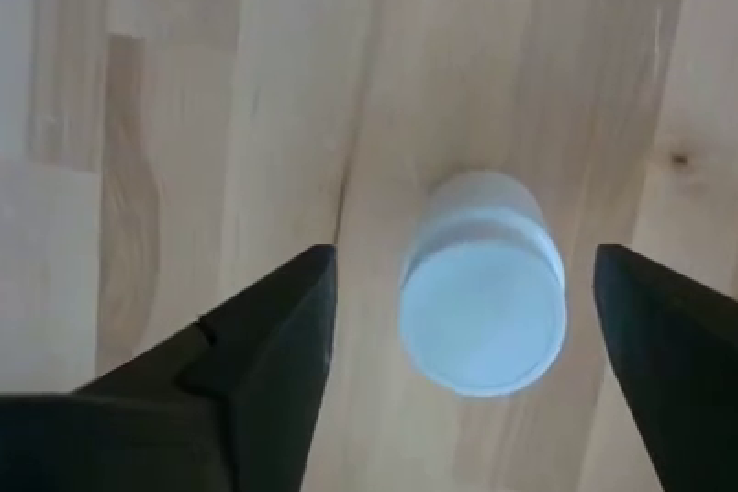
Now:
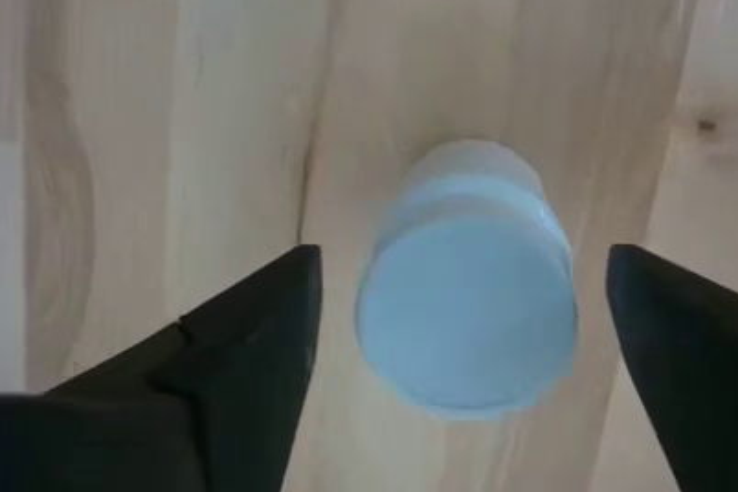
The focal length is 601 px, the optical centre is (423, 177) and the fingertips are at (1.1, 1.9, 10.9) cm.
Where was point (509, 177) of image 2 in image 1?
[513, 206]
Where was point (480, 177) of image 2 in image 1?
[491, 205]
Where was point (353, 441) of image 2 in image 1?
[381, 418]
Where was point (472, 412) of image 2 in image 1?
[487, 390]
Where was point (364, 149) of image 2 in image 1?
[392, 177]
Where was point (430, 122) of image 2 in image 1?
[446, 154]
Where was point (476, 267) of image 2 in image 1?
[490, 278]
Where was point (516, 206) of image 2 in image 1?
[520, 230]
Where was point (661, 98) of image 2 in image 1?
[641, 137]
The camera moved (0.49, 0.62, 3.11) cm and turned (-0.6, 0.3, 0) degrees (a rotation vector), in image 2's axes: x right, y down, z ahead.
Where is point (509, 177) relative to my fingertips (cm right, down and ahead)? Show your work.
Same point in image 1: (513, 206)
Lens distortion: small
Without the rotation = (513, 206) rotated by (0.6, -0.3, 0) degrees = (510, 200)
Parallax in y = 200 − 177 = 23 px
Pixels from centre = 200 − 177 = 23 px
Depth = (focal length × move down − pixels from centre × move ahead) / parallax = (601 × 0.62 − 23 × 3.11) / 23 = (372.62 − 71.53) / 23 = 301.09 / 23 = 13.1 cm
Right of the camera = (x − centre x) × depth / focal length = (509 − 423) × 13.1 / 601 = 1.9 cm
Down from the camera = (y − centre y) × depth / focal length = (177 − 177) × 13.1 / 601 = 0.0 cm
From the fingertips = (right, down, depth) − fingertips = (1.9, 0.0, 13.1) − (1.1, 1.9, 10.9) = (0.8, -1.9, 2.2) cm
Is that point where the fingertips would close? no
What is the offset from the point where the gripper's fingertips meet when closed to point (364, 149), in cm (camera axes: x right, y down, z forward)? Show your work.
Same point in image 1: (392, 177)
Lens distortion: small
Without the rotation = (392, 177) rotated by (0.6, -0.3, 0) degrees = (389, 171)
Parallax in x = 389 − 364 = 25 px
Pixels from centre = 389 − 423 = -34 px
Depth = (focal length × move right − pixels from centre × move ahead) / parallax = (601 × 0.49 − (-34) × 3.11) / 25 = (294.49 − (-105.74)) / 25 = 400.23 / 25 = 16.0 cm
Right of the camera = (x − centre x) × depth / focal length = (364 − 423) × 16.0 / 601 = -1.6 cm
Down from the camera = (y − centre y) × depth / focal length = (149 − 177) × 16.0 / 601 = -0.7 cm
From the fingertips = (right, down, depth) − fingertips = (-1.6, -0.7, 16.0) − (1.1, 1.9, 10.9) = (-2.7, -2.6, 5.1) cm
Is that point where the fingertips would close? no
